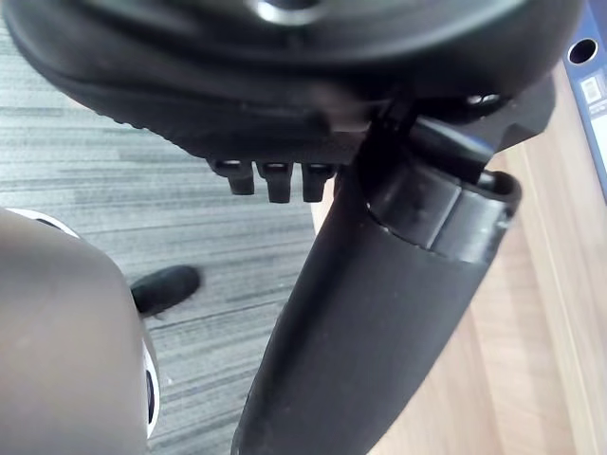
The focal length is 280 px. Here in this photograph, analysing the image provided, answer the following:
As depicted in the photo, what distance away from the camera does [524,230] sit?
0.27 meters

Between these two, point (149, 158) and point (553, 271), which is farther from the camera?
point (149, 158)

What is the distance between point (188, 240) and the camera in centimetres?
56.3

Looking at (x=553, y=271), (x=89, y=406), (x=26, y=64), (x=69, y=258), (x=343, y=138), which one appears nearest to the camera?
(x=343, y=138)

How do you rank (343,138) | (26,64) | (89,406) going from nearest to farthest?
(343,138) → (89,406) → (26,64)

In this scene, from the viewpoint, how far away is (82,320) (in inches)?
5.46

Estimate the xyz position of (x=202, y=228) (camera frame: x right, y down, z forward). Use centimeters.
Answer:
(-22.7, -2.7, 57.6)

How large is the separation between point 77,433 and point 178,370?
1.524 feet

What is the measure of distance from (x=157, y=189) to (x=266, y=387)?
0.59 meters

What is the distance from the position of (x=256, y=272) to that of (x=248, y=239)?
0.238 ft

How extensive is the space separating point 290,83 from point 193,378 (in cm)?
60.1

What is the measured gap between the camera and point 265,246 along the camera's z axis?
61.8 centimetres

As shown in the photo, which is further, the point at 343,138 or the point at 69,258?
the point at 69,258

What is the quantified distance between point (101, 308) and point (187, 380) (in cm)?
44.6

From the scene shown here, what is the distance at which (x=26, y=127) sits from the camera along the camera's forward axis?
497mm

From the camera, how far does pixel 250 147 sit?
0.240 ft

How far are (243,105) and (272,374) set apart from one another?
5.7 cm

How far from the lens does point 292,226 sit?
2.125ft

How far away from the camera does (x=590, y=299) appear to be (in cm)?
25.3

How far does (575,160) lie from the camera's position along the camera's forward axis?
28.5cm

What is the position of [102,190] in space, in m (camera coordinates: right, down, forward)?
(-0.388, -0.096, 0.524)

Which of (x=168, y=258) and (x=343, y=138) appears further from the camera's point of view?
(x=168, y=258)

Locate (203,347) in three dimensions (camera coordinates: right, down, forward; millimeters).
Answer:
(-212, 200, 543)
